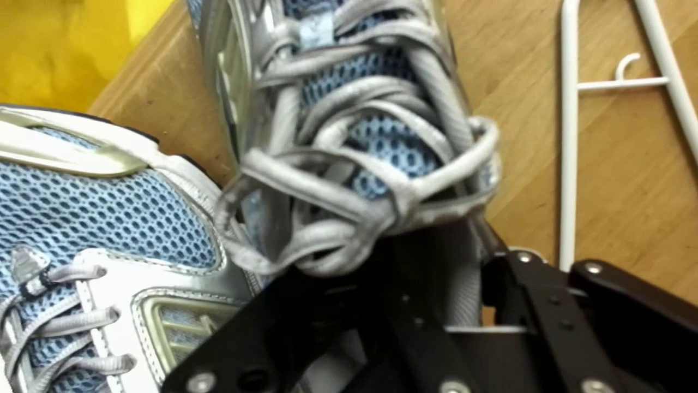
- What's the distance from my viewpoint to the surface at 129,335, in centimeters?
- around 14.4 centimeters
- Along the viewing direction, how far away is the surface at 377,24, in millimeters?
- around 100 millimeters
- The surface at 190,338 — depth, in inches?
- around 6.1 inches
